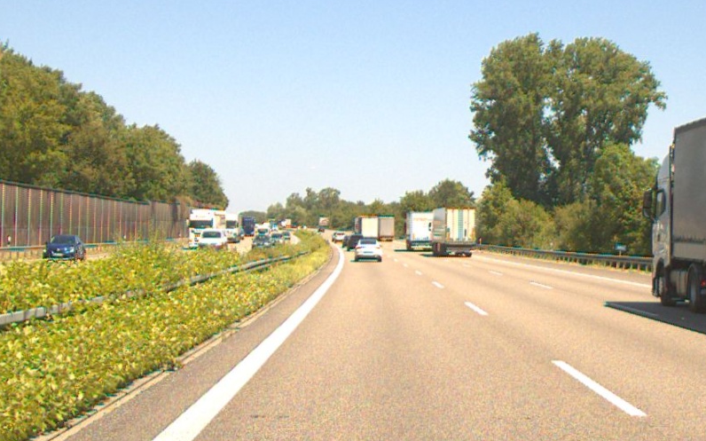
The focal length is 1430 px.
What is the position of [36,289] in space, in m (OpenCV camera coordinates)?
(-3.63, 0.77, 16.71)

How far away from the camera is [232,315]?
84.2ft

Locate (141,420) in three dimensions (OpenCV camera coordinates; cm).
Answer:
(-180, 163, 1229)

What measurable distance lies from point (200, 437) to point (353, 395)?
337 cm

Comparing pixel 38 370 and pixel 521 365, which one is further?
pixel 521 365

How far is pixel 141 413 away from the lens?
12861 millimetres

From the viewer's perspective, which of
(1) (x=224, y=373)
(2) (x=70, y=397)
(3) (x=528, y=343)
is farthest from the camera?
(3) (x=528, y=343)

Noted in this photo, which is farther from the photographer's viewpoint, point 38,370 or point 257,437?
point 38,370

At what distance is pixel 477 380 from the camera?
53.0 ft

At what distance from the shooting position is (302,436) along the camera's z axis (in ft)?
37.2

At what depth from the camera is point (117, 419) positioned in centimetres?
1239

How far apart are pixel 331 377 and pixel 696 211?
1755cm

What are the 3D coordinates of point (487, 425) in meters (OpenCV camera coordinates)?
(1.14, 1.66, 12.14)

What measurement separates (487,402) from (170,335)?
6.12 m

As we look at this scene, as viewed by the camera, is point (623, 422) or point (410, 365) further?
point (410, 365)

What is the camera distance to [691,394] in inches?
571

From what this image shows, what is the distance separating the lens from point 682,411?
13060 mm

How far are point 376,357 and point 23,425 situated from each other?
8874mm

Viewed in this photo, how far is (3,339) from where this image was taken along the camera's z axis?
46.6 ft

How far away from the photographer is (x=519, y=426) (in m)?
12.0

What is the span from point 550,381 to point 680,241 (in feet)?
60.5

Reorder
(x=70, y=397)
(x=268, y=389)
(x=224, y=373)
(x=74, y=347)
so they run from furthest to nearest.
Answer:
(x=224, y=373) > (x=268, y=389) > (x=74, y=347) > (x=70, y=397)

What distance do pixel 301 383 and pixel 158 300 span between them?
8.87 metres
